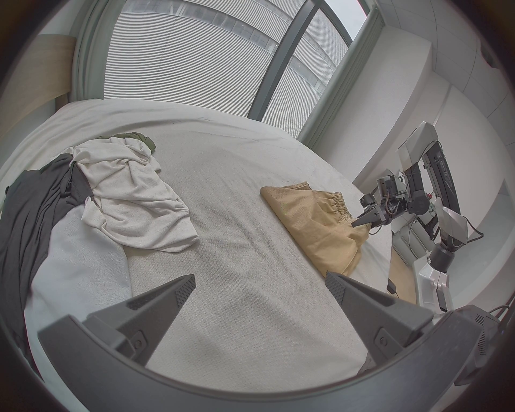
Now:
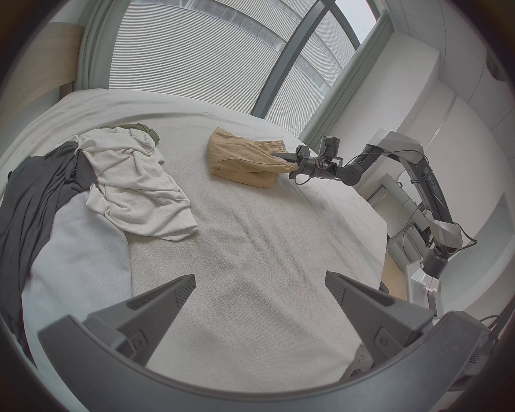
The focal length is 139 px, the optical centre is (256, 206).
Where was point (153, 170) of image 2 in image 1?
[150, 180]
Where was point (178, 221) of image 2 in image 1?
[178, 231]
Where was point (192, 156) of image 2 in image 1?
[190, 163]
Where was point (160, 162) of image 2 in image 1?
[157, 171]
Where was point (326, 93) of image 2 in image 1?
[321, 92]
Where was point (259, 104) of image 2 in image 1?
[255, 106]
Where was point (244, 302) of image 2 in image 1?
[250, 312]
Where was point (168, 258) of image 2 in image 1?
[169, 271]
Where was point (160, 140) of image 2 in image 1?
[156, 148]
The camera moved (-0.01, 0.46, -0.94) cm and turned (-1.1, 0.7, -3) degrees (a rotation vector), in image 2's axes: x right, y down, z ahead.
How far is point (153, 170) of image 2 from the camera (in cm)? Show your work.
Match in image 1: (150, 180)
Lens distortion: too large to triangulate
Depth by eye ≈ 19.2 cm
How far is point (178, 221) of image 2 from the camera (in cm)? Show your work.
Match in image 1: (178, 231)
Lens distortion: too large to triangulate
Depth by eye ≈ 18.4 cm
